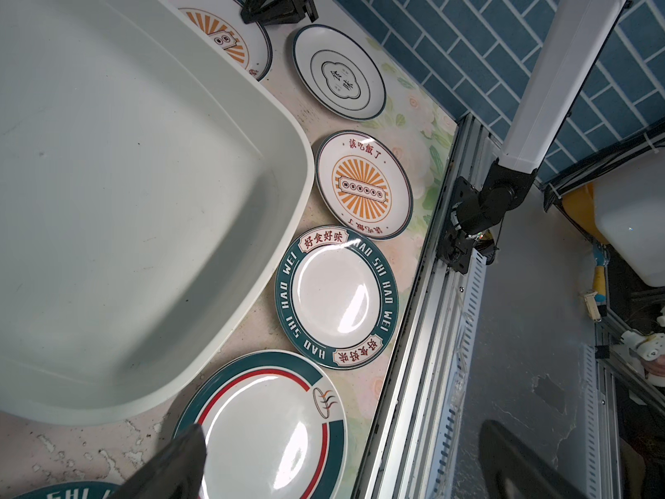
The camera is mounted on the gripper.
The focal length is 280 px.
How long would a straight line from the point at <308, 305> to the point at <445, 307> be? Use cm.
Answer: Close to 25.1 cm.
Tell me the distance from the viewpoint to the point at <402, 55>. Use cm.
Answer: 68.1 cm, roughly.
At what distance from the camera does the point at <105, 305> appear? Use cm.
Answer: I'd say 26.5 cm.
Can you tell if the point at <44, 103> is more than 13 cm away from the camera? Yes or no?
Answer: Yes.
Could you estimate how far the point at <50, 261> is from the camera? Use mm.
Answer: The point at <50, 261> sits about 258 mm away.
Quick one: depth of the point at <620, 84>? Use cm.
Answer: It's 56.2 cm away.
